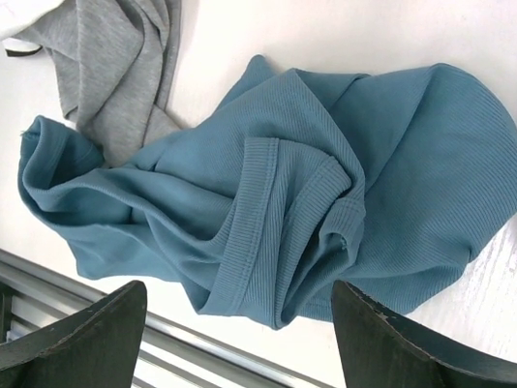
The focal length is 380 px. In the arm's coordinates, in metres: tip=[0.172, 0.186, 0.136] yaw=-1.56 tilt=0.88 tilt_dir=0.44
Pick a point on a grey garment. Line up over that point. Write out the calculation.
Grey garment: pixel (113, 48)
Spot straight below the gripper: (294, 261)
Offset right in the picture ≈ -0.138 m
Offset up in the picture ≈ 0.138 m
Picture right, in the arm's axes = (cos(yaw), sin(yaw)) = (cos(-1.56), sin(-1.56)) = (0.011, -1.000)
Picture up, in the arm's axes = (-sin(yaw), cos(yaw)) = (1.000, 0.011)
Move = offset right · picture right + offset up · picture up = -0.138 · (0.011, -1.000) + 0.138 · (1.000, 0.011) = (0.136, 0.140) m
Goal = tip + move = (0.172, 0.186) + (0.136, 0.140) = (0.308, 0.326) m
Length of the move = √(0.136² + 0.140²) = 0.195 m
Lined up before moving (within 0.02 m)? 0.195 ≥ 0.02, so no
